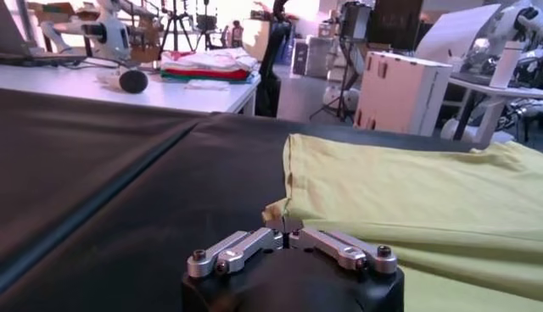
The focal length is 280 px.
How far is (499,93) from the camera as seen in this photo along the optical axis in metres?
1.181

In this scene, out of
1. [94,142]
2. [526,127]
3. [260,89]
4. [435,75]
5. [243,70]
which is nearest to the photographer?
[94,142]

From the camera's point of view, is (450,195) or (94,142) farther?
(94,142)

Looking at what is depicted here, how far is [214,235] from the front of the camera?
25.4cm

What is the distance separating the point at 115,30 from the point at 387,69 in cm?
212.0

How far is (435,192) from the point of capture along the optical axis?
0.355m

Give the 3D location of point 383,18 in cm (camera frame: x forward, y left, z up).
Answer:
(195.3, -79.0, 97.9)

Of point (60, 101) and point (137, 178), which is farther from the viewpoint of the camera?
point (60, 101)

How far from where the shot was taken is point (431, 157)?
0.449m

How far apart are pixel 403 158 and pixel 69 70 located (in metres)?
0.971

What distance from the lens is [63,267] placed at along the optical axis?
0.206 m

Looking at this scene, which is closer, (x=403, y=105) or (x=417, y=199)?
(x=417, y=199)

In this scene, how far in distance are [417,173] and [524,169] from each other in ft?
0.660

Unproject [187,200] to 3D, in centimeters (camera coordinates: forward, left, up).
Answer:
(29.7, 9.0, -4.6)

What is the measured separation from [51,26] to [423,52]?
3.119 metres

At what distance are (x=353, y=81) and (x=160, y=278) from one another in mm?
4005

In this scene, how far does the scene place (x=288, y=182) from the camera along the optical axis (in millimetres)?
347

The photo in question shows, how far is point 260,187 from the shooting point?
0.332m

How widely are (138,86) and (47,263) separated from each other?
559 mm

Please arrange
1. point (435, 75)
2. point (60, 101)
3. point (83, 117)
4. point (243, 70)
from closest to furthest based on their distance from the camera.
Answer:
1. point (83, 117)
2. point (60, 101)
3. point (243, 70)
4. point (435, 75)

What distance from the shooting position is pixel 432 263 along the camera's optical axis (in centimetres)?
24.1

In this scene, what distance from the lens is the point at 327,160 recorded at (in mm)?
410

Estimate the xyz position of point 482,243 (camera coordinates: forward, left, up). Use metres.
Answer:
(0.256, -0.195, -0.080)
